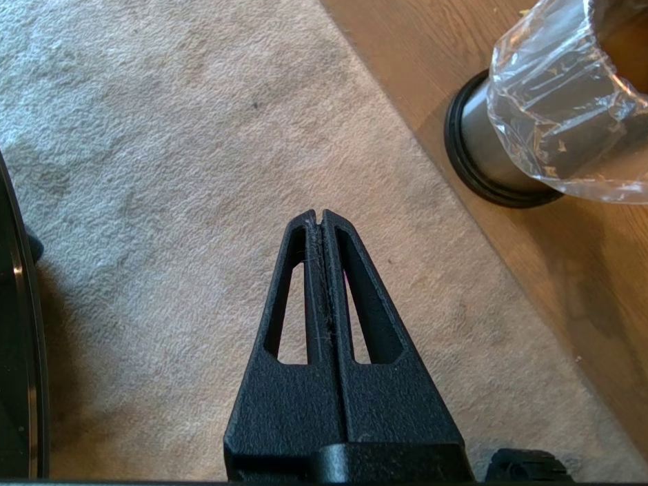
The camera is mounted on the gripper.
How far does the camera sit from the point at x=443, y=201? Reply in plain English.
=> The z-distance from the camera to the point at x=443, y=201 is 0.731 meters.
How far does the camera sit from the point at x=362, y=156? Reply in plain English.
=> The z-distance from the camera to the point at x=362, y=156 is 0.726 meters.
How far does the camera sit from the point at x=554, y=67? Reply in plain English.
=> The z-distance from the camera to the point at x=554, y=67 is 0.455 meters.
